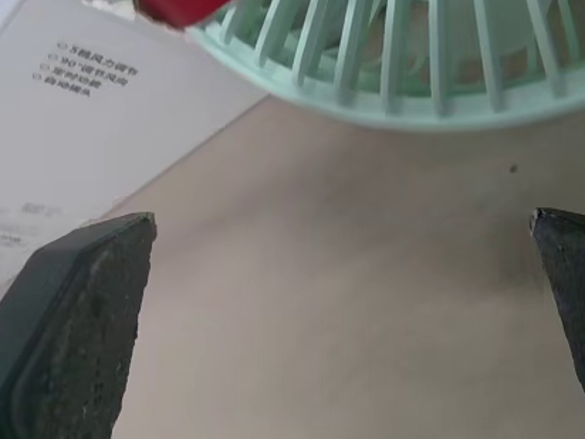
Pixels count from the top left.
extra depth of pixel (80, 46) over pixel (398, 338)	2 cm
farthest of pixel (200, 155) and pixel (493, 249)	Pixel (200, 155)
line length pixel (567, 95) to pixel (317, 198)	10 cm
depth at pixel (317, 198)	17 cm
line length pixel (398, 338) to pixel (493, 249)	3 cm
